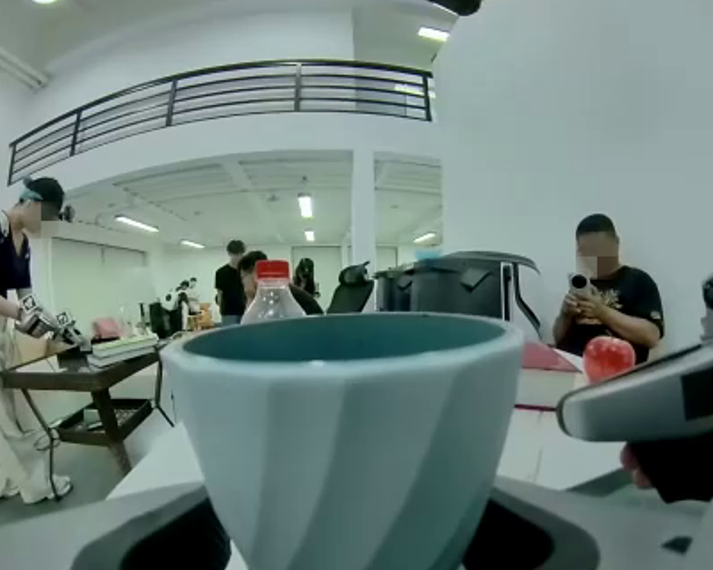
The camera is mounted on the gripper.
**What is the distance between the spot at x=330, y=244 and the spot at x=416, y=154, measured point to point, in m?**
3.474 m

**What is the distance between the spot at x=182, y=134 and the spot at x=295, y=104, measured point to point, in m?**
1.272 m

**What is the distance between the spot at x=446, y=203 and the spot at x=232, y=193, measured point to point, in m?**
3.096 m

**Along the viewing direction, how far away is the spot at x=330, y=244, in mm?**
6096 mm

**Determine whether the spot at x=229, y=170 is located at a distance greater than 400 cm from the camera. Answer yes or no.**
no

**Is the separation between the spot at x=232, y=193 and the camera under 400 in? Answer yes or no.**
yes

